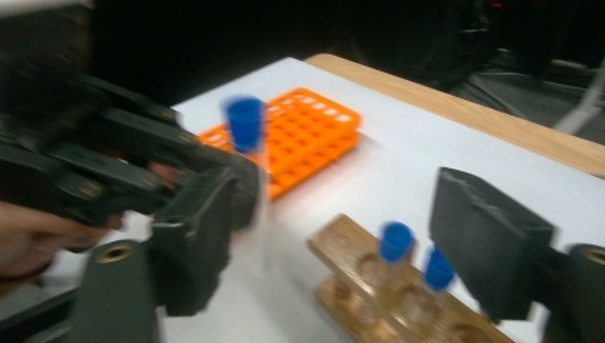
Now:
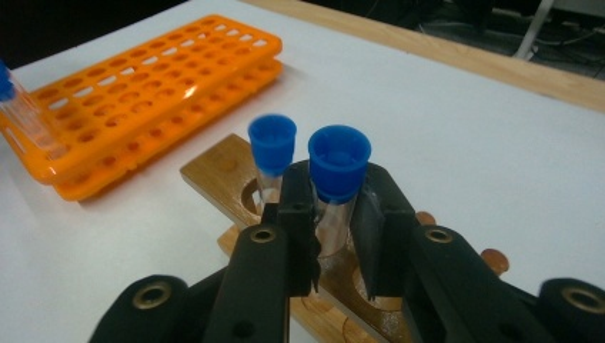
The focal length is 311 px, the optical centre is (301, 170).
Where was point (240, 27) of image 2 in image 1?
[325, 101]
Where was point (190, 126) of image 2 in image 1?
[285, 187]
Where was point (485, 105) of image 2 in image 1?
[547, 185]
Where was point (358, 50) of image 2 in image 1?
[425, 122]
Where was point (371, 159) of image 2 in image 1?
hidden
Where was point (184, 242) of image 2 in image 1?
[283, 288]
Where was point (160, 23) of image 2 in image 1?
[248, 84]
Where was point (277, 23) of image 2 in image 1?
[349, 90]
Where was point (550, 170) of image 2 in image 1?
out of view
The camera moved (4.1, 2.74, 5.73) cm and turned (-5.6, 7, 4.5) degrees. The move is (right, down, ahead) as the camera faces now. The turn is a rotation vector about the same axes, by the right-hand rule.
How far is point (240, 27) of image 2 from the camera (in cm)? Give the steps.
In image 1: (325, 101)
Lens distortion: small
Without the rotation = (325, 101) rotated by (5.6, -7, -4.5) degrees = (280, 68)
Disparity in y = 68 - 27 = 41 px
Pixels from centre = 68 - 170 = -102 px
Depth = (focal length * move down - pixels from centre * move ahead) / disparity = (311 * 2.74 - (-102) * 5.73) / 41 = (852.14 - (-584.46)) / 41 = 1436.6 / 41 = 35.0 cm
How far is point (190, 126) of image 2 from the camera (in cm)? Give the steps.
In image 1: (285, 187)
Lens distortion: small
Without the rotation = (285, 187) rotated by (5.6, -7, -4.5) degrees = (247, 159)
Disparity in x = 247 - 190 = 57 px
Pixels from centre = 247 - 301 = -54 px
Depth = (focal length * move right - pixels from centre * move ahead) / disparity = (311 * 4.1 - (-54) * 5.73) / 57 = (1275.1 - (-309.42)) / 57 = 1584.52 / 57 = 27.8 cm
